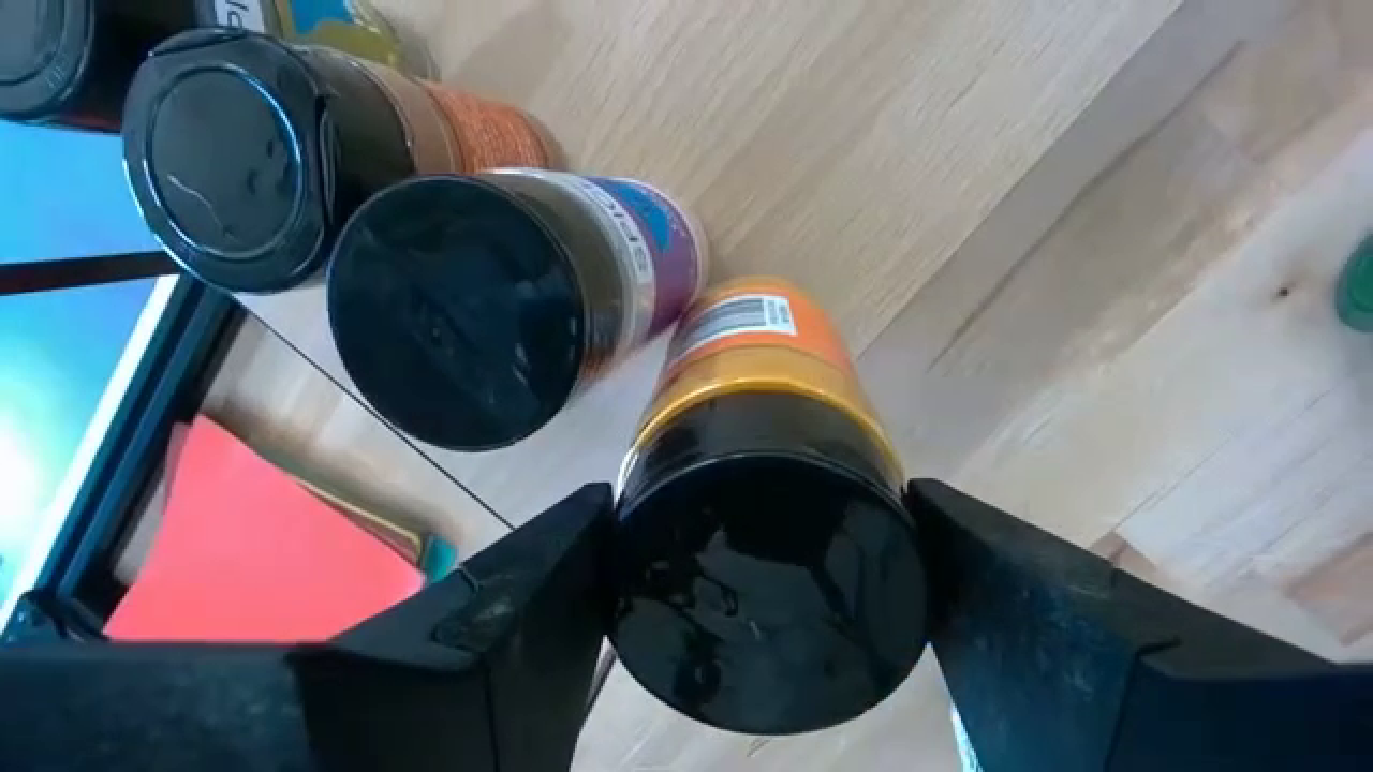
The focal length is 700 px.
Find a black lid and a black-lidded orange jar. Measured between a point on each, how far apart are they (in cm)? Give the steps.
Black lid: at (455, 297), depth ~ 10.4 cm
Black-lidded orange jar: at (769, 571), depth ~ 8.7 cm
Difference in the image plane ~ 5.8 cm
Depth difference = 10.4 - 8.7 = 1.7 cm
Total distance = sqrt(difference in the image plane**2 + depth difference**2) = sqrt(5.8**2 + 1.7**2) = 6.0 cm
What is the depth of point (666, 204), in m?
0.17
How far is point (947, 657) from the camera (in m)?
0.09
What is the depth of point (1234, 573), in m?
0.24
